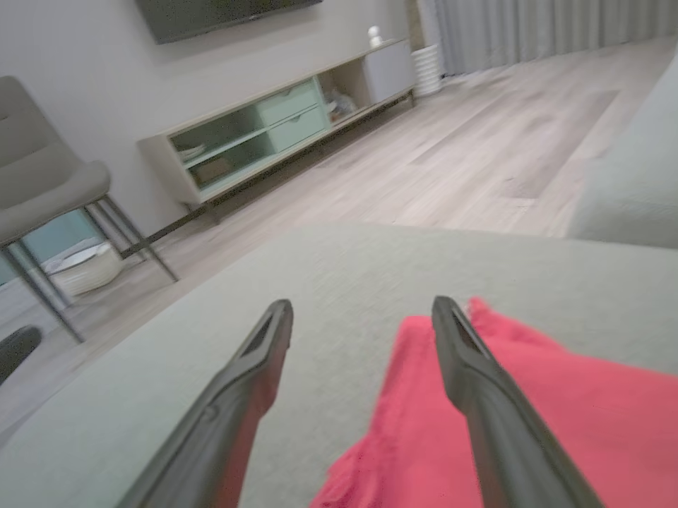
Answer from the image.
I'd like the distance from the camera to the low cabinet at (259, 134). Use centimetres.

203.5

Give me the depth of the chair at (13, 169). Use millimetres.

1255

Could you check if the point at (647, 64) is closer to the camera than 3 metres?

yes

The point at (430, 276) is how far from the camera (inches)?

12.0

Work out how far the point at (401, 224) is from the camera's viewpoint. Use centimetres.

124.2

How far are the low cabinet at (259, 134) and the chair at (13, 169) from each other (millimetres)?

1109

